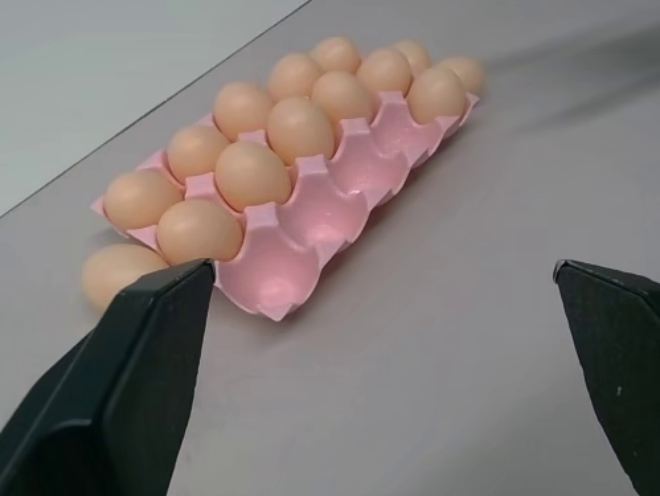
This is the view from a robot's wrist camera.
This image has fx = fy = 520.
depth from camera for the surface at (185, 199)
[a] 201 millimeters
[b] 286 millimeters
[c] 100 millimeters
[d] 142 millimeters
[b] 286 millimeters
At what distance from the camera does the surface at (4, 253) appear?
[a] 198 millimeters
[b] 302 millimeters
[b] 302 millimeters
i need the depth for the surface at (496, 251)
[a] 296 millimeters
[b] 66 millimeters
[c] 140 millimeters
[d] 31 millimeters
[a] 296 millimeters
what depth is the surface at (528, 221) at
[a] 312 millimeters
[b] 541 millimeters
[c] 180 millimeters
[d] 940 millimeters
[a] 312 millimeters
